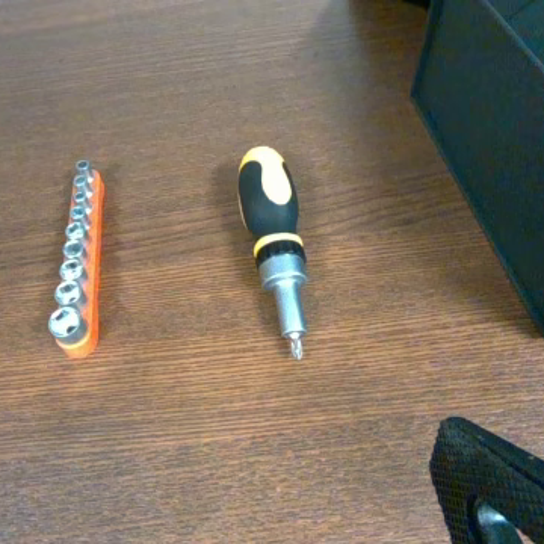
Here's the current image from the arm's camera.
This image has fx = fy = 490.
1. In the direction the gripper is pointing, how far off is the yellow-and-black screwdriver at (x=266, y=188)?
171 millimeters
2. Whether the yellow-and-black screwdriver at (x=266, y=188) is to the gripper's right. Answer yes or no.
yes
